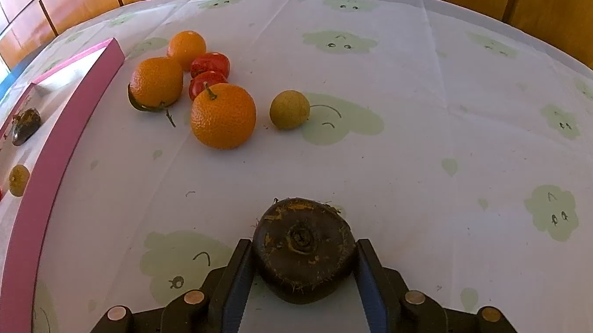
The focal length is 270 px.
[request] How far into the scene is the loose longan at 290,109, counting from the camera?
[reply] Depth: 154mm.
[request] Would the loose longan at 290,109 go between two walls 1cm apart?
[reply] no
